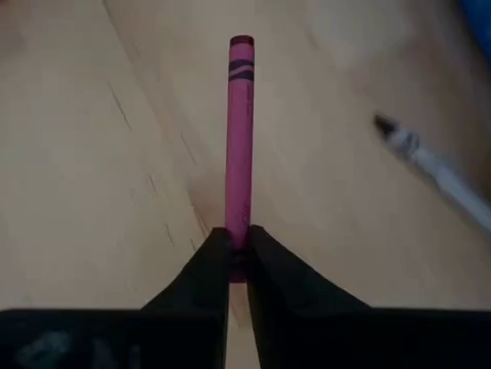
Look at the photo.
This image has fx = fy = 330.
Which way in the image should the grey crayon seen at (402,138) be dragged so it ends up nearer the magenta crayon seen at (240,52), left or right?
Left.

To find the grey crayon seen at (402,138) in a copy of this photo flipped top-to-bottom, should you look on the right or left?
Right.

